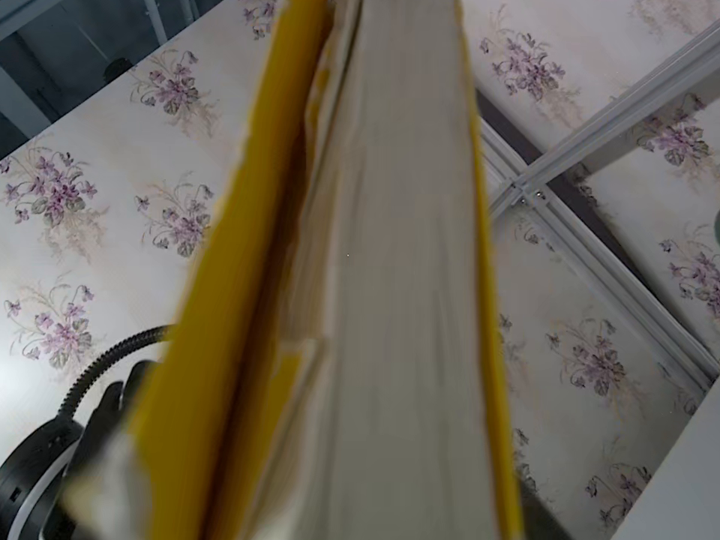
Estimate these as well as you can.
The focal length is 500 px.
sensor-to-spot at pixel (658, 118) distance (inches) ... 26
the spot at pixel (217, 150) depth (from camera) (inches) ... 30
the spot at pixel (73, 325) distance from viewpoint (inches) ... 28
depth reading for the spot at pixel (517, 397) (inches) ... 32
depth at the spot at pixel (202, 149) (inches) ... 30
